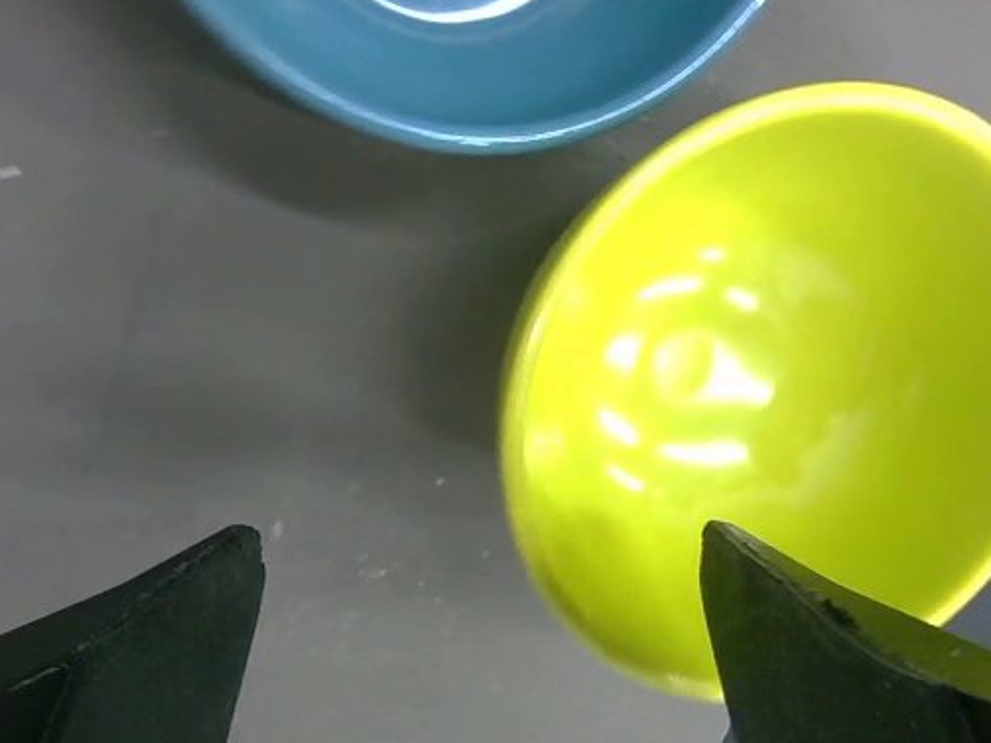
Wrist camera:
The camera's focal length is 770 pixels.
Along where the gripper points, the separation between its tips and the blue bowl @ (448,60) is 6.5 centimetres.
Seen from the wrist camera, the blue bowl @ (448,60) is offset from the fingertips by 0.6 centimetres to the left.
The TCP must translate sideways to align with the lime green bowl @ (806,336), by 7.2 centimetres to the right.
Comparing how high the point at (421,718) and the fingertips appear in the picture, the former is lower.
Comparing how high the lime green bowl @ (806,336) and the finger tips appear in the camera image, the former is higher.
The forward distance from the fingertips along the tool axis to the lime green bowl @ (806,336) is 4.7 centimetres.
